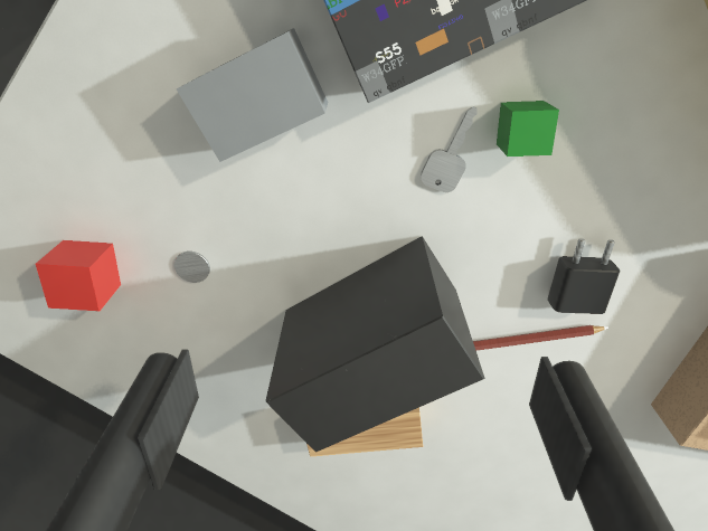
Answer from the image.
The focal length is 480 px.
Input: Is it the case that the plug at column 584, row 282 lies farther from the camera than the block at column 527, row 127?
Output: yes
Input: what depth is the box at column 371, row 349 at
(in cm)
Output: 25.4 cm
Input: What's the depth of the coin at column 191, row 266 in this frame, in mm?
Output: 332 mm
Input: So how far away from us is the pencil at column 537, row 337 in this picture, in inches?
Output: 14.0 in
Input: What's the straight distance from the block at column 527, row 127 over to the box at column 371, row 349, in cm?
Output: 14.6 cm
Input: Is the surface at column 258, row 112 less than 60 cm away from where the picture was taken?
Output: yes
